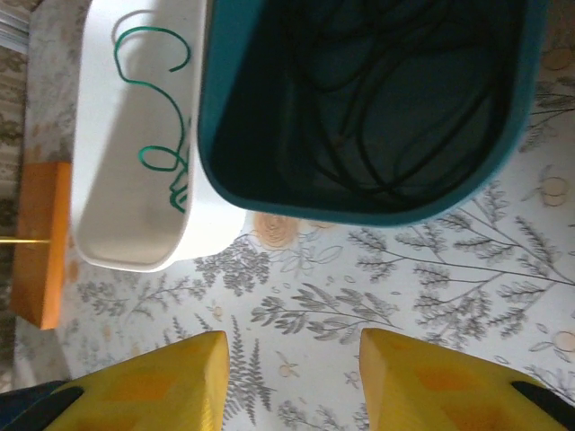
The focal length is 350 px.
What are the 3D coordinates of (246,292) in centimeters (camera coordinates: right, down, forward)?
(-3.3, 5.8, 26.3)

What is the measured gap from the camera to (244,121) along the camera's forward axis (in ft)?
0.74

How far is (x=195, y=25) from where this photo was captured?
0.31 metres

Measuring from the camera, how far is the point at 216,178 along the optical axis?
0.19 metres

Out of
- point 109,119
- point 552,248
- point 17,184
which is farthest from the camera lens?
point 17,184

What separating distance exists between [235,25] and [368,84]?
0.293ft

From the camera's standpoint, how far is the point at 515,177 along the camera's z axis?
168 millimetres

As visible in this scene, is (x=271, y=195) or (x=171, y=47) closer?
(x=271, y=195)

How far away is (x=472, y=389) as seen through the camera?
0.209 feet

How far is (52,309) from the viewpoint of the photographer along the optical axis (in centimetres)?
43.5

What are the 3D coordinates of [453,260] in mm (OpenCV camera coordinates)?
(85, 24, 182)

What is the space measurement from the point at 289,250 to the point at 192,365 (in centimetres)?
17.2

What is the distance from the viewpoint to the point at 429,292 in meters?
0.19

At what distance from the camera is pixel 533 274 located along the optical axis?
0.16m

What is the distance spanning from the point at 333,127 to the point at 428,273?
10.5 centimetres

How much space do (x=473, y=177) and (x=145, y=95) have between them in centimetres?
32.3

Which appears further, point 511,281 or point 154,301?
point 154,301

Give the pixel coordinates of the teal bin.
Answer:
(269,192)
